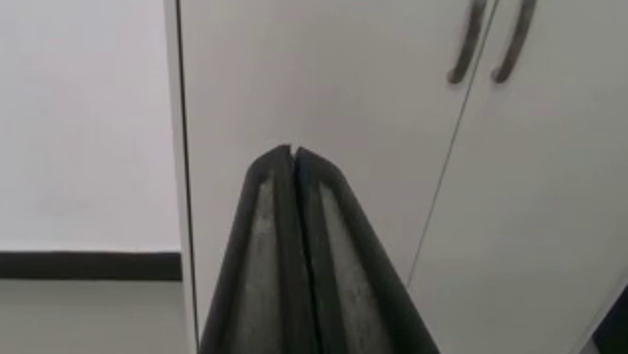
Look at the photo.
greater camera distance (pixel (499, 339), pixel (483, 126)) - Pixel (499, 339).
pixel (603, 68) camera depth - 25.3 inches.
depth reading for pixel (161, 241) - 46.9 inches.
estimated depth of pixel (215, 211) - 28.1 inches.
